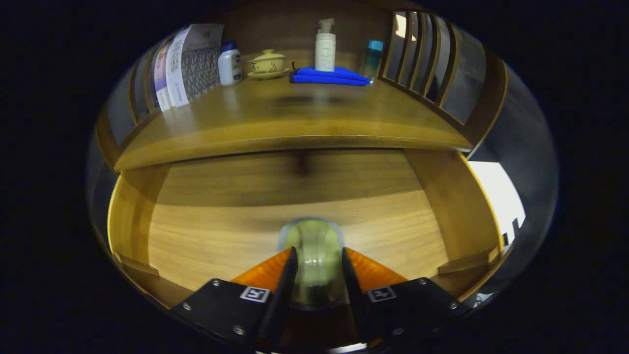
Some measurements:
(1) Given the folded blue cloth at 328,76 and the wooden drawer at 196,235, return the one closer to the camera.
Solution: wooden drawer
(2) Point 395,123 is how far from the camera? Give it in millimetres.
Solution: 145
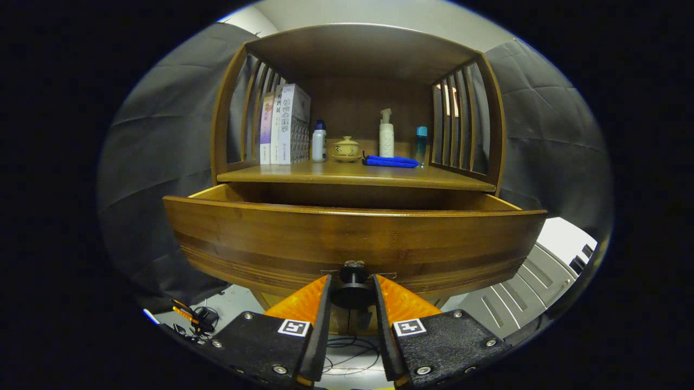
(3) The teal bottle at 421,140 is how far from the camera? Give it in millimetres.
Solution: 475
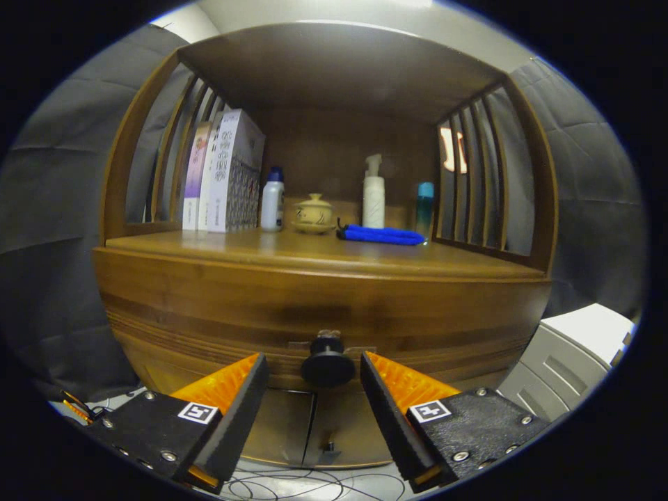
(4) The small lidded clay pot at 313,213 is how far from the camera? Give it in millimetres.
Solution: 396
